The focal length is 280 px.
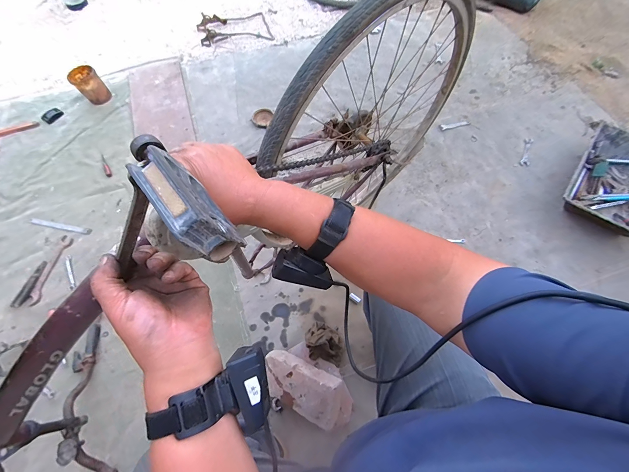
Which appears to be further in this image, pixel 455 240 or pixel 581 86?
pixel 581 86

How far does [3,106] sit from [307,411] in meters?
1.906

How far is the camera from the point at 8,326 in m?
0.919

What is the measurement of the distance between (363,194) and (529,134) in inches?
31.78

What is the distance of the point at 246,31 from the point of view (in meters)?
1.599

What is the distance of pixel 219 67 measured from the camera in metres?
1.464

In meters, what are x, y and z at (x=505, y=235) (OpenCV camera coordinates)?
(0.686, -0.001, 1.001)

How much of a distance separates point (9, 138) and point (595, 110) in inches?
97.90

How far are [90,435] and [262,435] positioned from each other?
0.509m

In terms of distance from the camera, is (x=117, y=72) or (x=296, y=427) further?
(x=117, y=72)

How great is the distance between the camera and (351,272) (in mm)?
305

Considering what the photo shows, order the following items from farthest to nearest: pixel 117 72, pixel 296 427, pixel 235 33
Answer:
pixel 235 33
pixel 117 72
pixel 296 427

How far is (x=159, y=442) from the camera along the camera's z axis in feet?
0.785

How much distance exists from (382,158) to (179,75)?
50.88 inches

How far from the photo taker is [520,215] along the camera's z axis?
101.1 centimetres

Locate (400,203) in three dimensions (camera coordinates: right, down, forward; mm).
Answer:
(336, -125, 1090)

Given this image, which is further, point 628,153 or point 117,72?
point 117,72

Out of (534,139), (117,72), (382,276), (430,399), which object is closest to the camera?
(382,276)

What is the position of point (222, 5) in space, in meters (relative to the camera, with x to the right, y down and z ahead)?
(-0.561, -1.412, 1.708)

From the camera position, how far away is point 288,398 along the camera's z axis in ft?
2.444

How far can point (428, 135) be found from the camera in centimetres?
122.0

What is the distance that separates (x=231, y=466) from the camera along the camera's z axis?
0.807ft

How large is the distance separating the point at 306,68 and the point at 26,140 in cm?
151.3
